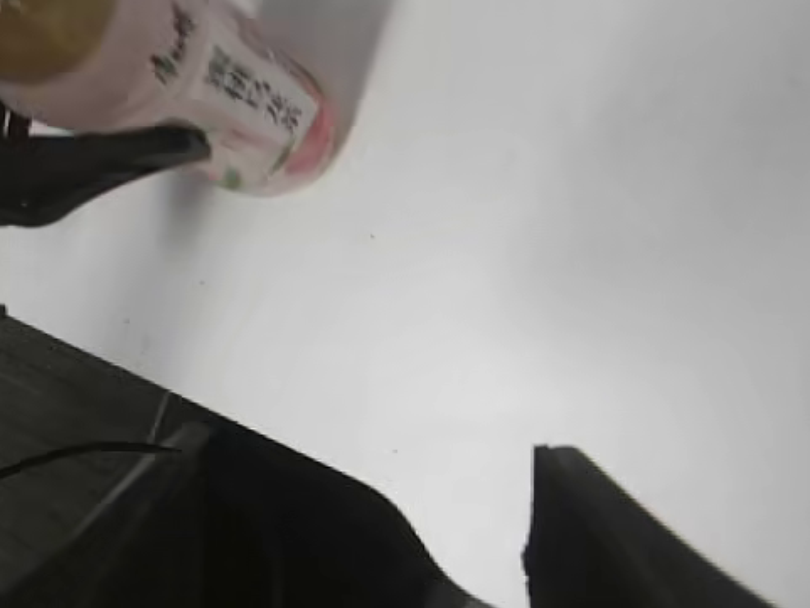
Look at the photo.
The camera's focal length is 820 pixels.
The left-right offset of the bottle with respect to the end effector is 0.063 metres left.
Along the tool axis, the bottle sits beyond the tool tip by 0.107 metres.
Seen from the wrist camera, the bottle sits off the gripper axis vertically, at 0.054 metres up.
